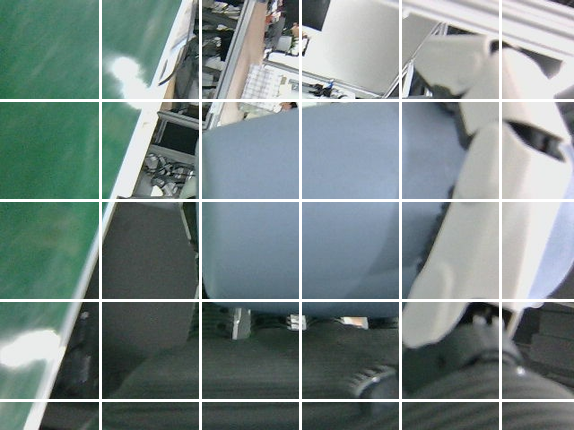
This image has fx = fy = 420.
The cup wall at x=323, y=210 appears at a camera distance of 9.6cm.
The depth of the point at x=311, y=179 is 9.6cm.
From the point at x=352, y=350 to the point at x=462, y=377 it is 3.3cm.
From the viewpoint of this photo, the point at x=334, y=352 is 9.1cm away.
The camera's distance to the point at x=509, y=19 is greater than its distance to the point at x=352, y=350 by 49.4cm.
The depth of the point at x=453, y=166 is 9.5cm.
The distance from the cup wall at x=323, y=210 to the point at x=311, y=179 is 0.8cm.
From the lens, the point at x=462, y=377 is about 6.2cm away.
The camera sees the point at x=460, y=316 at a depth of 6.8cm.
